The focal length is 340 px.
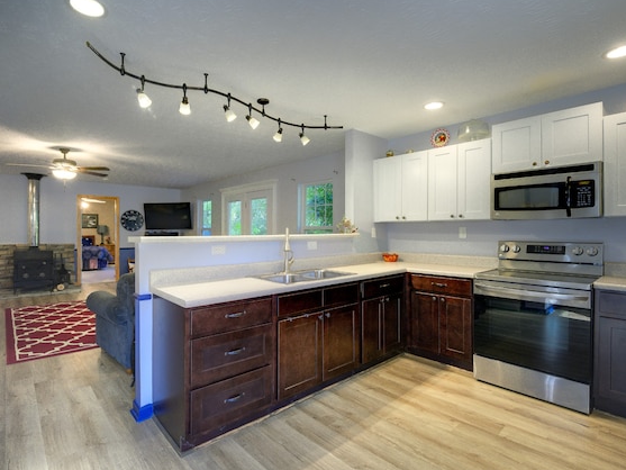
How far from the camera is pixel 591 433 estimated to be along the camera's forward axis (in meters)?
2.19

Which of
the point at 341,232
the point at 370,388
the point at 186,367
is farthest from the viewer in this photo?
the point at 341,232

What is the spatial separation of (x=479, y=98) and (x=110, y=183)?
7.83 meters

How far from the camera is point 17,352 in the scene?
333cm

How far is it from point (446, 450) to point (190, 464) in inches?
56.5

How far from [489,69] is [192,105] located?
248 centimetres

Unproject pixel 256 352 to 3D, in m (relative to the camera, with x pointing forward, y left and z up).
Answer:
(2.13, 0.36, -0.75)

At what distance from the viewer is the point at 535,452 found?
1988 mm

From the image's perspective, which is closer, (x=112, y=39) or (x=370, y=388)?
(x=112, y=39)

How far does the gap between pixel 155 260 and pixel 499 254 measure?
304 centimetres

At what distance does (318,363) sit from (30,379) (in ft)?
8.00

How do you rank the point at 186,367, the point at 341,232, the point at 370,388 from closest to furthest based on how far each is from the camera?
the point at 186,367
the point at 370,388
the point at 341,232

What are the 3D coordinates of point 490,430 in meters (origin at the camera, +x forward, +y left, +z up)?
(2.20, -1.11, -1.23)

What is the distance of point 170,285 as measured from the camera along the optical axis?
2.28 meters

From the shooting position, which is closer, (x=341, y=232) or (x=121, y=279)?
(x=121, y=279)

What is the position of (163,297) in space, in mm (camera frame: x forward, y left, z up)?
(2066, 934, -389)

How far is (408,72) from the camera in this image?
2.53m

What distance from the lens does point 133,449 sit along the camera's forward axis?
1908 millimetres

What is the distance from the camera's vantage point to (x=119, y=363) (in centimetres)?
308

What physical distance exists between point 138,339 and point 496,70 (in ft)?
10.3

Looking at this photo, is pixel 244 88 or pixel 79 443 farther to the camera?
pixel 244 88

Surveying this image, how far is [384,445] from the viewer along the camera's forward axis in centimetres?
200

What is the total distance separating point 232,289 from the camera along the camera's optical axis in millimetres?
2145
